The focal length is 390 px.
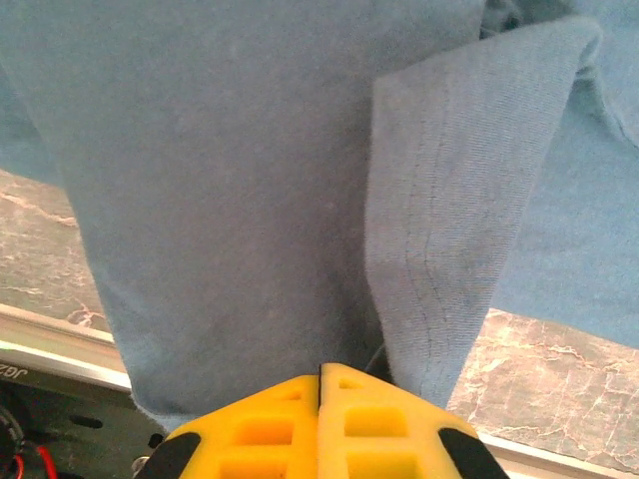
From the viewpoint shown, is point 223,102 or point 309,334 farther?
point 309,334

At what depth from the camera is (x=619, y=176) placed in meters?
0.167

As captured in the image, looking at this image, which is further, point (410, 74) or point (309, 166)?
point (309, 166)

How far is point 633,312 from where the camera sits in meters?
0.198

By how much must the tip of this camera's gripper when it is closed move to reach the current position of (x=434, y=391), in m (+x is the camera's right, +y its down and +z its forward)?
(0.032, 0.007, 0.013)

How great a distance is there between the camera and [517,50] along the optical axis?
0.341 feet

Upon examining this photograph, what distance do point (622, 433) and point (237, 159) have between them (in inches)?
11.23

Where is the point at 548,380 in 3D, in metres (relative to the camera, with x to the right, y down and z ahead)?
(0.134, 0.080, 0.222)

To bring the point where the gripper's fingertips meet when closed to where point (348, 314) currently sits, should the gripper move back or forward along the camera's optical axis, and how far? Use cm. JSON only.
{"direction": "forward", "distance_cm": 8.2}

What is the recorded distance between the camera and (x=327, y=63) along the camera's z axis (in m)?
0.145

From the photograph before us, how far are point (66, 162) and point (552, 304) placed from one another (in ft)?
0.748

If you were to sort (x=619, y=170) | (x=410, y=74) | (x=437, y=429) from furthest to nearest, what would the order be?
(x=619, y=170), (x=410, y=74), (x=437, y=429)

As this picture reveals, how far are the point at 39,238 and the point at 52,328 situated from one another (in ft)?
0.150

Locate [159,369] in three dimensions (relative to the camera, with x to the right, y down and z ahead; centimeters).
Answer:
(-6.9, 5.7, 17.3)

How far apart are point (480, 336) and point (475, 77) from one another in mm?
144

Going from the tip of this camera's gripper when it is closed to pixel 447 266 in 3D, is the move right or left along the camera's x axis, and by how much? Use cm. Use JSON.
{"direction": "right", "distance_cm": 3.6}

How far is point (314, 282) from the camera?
17.2 cm

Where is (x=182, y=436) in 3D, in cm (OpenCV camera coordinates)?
(-2.2, 3.2, 6.4)

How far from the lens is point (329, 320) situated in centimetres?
17.7

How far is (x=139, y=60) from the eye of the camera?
13.8cm

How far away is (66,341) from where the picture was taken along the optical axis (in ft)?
0.605

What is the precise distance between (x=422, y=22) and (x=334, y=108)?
0.044 meters

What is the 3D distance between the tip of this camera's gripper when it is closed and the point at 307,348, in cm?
8.6

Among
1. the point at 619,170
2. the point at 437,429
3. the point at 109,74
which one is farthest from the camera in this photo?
the point at 619,170

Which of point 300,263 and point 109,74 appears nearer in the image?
point 109,74

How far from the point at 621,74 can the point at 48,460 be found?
315 millimetres

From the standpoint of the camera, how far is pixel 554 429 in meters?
0.237
